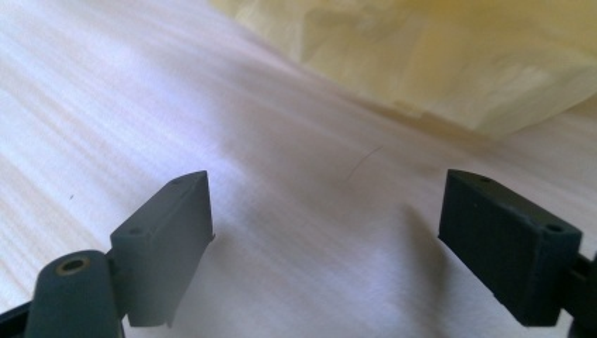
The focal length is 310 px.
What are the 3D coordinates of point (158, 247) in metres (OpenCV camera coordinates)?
(-0.029, 0.016, 0.062)

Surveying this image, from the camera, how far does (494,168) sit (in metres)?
0.12

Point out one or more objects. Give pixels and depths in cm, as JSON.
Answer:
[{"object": "bag", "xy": [435, 57], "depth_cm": 14.7}]

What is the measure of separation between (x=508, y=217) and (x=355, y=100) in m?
0.09

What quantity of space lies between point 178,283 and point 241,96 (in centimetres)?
9.1

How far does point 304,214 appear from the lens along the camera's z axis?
11.2cm

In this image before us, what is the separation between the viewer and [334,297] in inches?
3.86

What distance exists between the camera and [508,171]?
122 mm

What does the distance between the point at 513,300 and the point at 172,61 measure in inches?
6.29

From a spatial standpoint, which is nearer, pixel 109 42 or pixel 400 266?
pixel 400 266

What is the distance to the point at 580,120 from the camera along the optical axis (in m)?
0.14

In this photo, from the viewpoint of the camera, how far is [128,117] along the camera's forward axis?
5.22 inches

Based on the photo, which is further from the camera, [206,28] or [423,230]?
[206,28]

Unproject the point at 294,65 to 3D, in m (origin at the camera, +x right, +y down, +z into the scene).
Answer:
(-0.001, -0.051, 0.150)

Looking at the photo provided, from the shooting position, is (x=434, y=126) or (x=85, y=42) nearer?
(x=434, y=126)

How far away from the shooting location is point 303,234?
10.8 cm

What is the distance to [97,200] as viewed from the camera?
113 mm

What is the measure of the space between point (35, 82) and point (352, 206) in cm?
15.6
